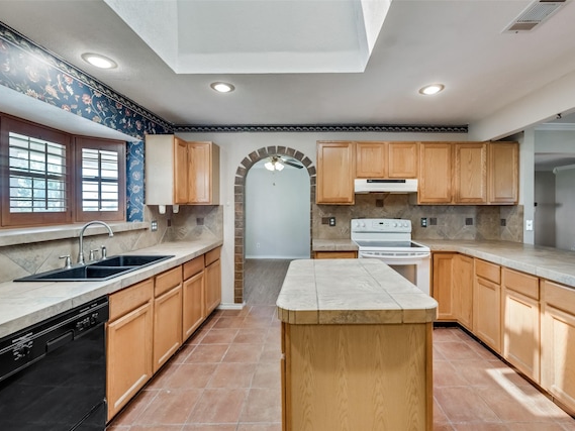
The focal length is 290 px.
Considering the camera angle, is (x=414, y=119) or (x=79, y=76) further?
(x=414, y=119)

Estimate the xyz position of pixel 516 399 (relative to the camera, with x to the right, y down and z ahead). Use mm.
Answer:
(1585, 1268, 1894)

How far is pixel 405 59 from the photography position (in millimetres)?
1939

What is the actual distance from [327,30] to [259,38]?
508 mm

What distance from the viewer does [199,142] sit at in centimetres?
336

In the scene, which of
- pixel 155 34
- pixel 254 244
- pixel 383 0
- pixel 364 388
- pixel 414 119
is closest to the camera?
pixel 364 388

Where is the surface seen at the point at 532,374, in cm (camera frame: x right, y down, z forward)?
(177, 115, 198)

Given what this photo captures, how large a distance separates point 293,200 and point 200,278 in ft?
14.1

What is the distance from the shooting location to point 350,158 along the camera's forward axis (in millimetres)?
3338

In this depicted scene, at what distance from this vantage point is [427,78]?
2.22 meters

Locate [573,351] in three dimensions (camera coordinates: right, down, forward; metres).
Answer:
(1.75, 0.83, 1.66)

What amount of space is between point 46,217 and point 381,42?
9.15 ft

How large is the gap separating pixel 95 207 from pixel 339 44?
8.56 ft

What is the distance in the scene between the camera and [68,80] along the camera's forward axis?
2.10 m

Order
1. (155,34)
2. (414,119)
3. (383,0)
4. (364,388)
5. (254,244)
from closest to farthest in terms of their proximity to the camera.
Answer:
(364,388) < (383,0) < (155,34) < (414,119) < (254,244)

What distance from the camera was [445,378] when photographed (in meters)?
2.15

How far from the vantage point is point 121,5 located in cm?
160

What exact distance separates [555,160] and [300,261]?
6.23 metres

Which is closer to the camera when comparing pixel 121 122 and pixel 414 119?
pixel 121 122

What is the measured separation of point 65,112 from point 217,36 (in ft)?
3.97

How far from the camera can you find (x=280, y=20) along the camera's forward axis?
2.07 metres

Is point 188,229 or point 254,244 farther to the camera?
point 254,244

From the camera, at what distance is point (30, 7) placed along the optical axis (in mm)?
1536
